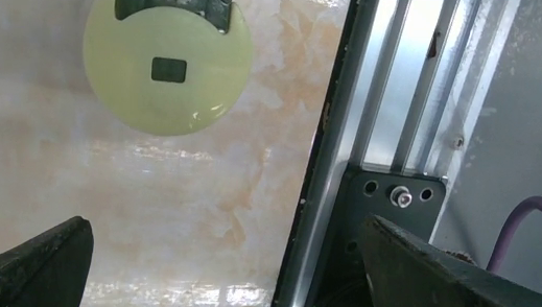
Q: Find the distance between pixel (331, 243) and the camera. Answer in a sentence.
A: Pixel (331, 243) sits about 28.2cm away.
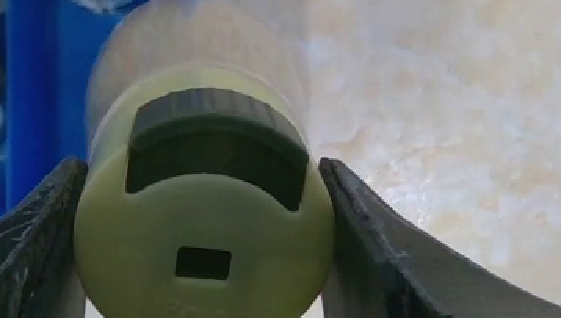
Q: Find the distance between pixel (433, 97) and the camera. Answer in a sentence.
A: Pixel (433, 97) sits about 38.1cm away.
